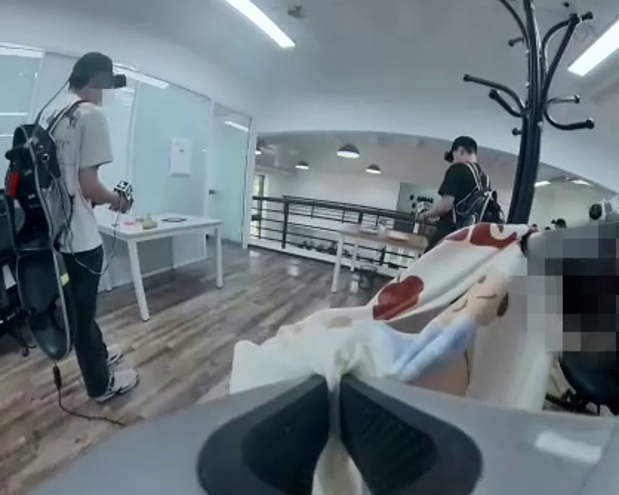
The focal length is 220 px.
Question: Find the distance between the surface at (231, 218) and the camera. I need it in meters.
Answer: Maybe 3.995 meters.

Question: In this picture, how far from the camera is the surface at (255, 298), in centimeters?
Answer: The depth is 225.0 centimeters.

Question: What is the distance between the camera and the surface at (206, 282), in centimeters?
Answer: 250.3 centimeters, roughly.

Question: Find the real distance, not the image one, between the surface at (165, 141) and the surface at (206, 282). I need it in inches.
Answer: They're about 70.1 inches apart.

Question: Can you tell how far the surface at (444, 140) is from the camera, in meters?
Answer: It's roughly 2.599 meters from the lens.

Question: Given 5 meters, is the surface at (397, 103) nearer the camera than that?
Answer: Yes

